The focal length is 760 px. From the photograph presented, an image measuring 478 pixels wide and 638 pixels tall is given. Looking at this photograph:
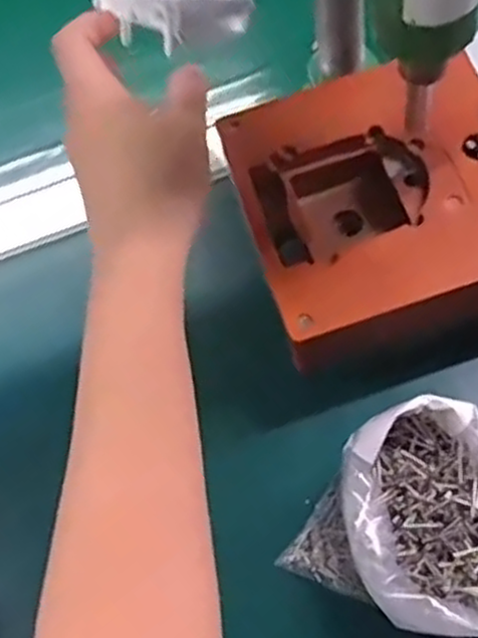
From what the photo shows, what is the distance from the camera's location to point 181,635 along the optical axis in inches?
11.40

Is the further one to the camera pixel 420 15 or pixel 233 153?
pixel 233 153

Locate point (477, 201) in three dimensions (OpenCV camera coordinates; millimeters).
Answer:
(127, -62, 400)

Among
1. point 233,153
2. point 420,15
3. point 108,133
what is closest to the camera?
point 420,15

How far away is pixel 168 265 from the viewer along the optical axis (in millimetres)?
335

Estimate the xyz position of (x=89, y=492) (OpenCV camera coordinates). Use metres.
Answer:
(-0.058, 0.068, 0.299)

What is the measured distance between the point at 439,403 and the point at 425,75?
14.9 cm

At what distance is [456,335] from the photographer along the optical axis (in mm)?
428

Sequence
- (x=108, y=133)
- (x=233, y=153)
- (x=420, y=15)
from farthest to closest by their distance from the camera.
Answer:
1. (x=233, y=153)
2. (x=108, y=133)
3. (x=420, y=15)

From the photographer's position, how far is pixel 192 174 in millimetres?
339

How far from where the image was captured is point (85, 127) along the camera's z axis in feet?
1.139

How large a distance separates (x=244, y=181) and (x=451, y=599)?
246 mm

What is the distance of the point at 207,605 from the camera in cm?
30.2

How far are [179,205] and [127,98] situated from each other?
0.174ft

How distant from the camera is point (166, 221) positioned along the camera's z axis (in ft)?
1.099

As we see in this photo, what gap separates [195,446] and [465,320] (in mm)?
186

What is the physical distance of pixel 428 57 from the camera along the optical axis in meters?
0.328

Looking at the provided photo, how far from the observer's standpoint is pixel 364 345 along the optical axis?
0.441 m

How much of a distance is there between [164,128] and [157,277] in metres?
0.064

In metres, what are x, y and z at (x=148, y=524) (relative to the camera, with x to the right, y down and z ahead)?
(-0.036, 0.083, 0.304)

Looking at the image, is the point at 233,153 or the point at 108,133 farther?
the point at 233,153

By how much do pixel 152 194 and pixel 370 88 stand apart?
0.169m
